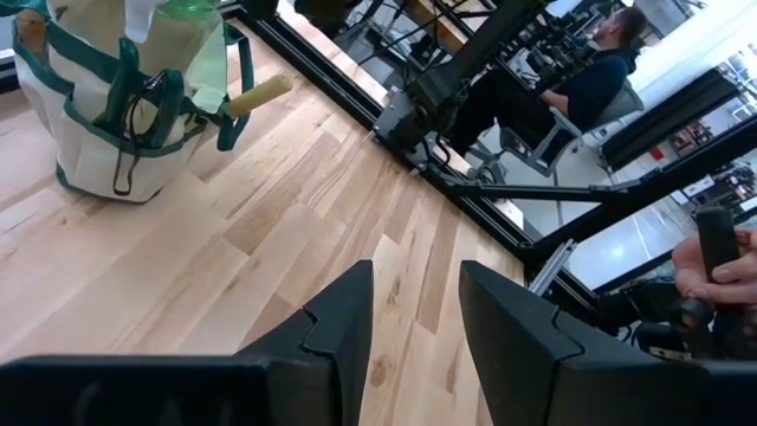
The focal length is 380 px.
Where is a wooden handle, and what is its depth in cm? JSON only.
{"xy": [277, 86], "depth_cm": 34.1}
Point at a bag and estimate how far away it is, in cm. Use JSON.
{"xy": [130, 122], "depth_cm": 28.9}
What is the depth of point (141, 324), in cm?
32.6
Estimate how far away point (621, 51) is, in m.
2.356
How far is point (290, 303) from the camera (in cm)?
42.5
